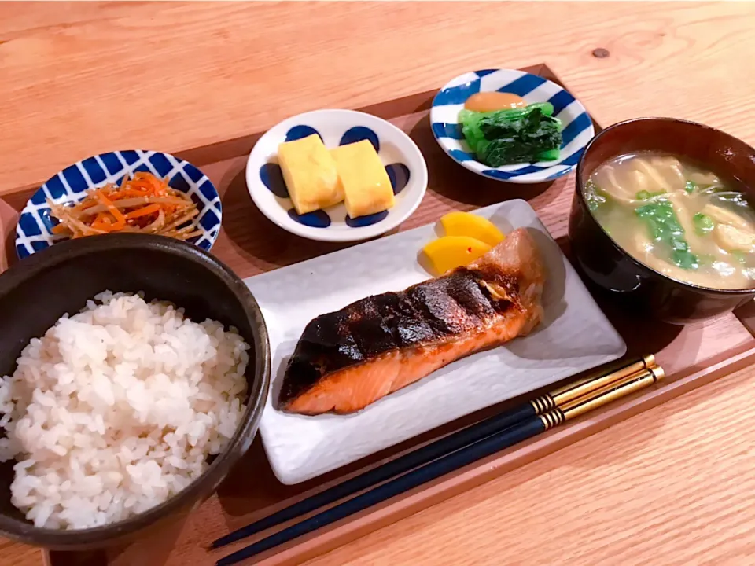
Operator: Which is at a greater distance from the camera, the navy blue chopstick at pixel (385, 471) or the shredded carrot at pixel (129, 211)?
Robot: The shredded carrot
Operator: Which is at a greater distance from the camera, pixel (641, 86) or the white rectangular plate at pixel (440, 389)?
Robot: Pixel (641, 86)
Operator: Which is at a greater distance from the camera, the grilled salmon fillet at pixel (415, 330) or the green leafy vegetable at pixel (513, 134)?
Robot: The green leafy vegetable
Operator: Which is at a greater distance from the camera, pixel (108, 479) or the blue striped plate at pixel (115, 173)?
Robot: The blue striped plate at pixel (115, 173)
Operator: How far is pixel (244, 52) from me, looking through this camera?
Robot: Approximately 0.650 m
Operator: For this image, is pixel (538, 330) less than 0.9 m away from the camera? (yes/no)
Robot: Yes
